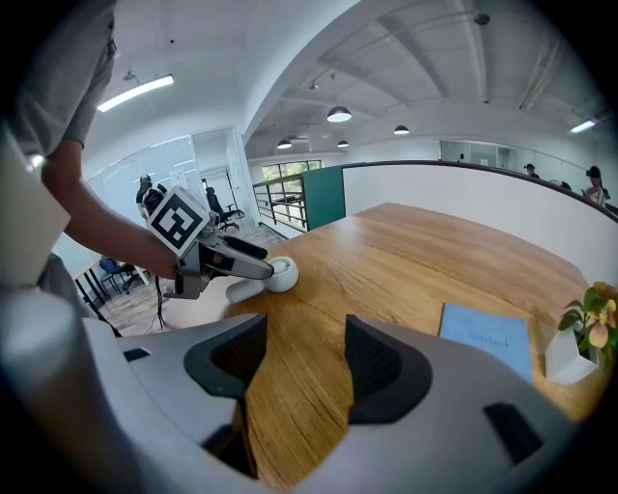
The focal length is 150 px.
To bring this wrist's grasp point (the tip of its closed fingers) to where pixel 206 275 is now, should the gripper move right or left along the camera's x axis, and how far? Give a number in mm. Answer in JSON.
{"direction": "left", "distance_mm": 159}

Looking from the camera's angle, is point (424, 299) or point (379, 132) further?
point (379, 132)

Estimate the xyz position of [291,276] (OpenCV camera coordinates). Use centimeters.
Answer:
(-3.5, 6.2, 26.9)

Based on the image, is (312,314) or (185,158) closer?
(312,314)

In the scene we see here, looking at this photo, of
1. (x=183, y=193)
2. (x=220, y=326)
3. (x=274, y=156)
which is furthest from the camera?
(x=274, y=156)

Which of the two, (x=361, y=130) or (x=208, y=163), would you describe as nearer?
(x=208, y=163)

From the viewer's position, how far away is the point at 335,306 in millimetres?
228

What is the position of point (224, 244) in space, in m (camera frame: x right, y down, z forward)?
(-0.134, 0.002, 0.210)

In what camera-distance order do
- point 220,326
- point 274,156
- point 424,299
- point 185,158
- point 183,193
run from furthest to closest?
point 274,156
point 185,158
point 424,299
point 183,193
point 220,326

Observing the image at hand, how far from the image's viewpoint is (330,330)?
191 mm

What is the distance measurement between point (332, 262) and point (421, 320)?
0.214 metres

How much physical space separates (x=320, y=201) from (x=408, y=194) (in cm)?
83.6

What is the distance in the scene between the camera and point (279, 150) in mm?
4717

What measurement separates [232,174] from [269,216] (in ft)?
6.424

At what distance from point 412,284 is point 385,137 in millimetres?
6815

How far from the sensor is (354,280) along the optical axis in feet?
0.905

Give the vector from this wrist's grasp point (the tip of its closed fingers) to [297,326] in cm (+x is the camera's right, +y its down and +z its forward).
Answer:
(-1.1, 7.3, 9.6)

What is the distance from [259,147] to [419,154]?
5.806 meters

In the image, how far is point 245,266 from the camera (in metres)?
0.202

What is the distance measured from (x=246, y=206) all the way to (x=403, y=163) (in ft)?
12.172

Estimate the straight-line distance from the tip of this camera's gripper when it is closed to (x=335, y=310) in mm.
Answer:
137

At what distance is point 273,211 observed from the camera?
9.482ft

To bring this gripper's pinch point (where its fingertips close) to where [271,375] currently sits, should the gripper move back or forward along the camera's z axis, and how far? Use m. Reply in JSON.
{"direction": "forward", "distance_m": 0.033}

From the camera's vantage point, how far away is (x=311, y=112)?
12.869ft

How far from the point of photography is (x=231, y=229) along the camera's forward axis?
362.9cm

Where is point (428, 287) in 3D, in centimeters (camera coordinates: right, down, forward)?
(22.1, 8.1, 22.1)

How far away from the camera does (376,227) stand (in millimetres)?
485
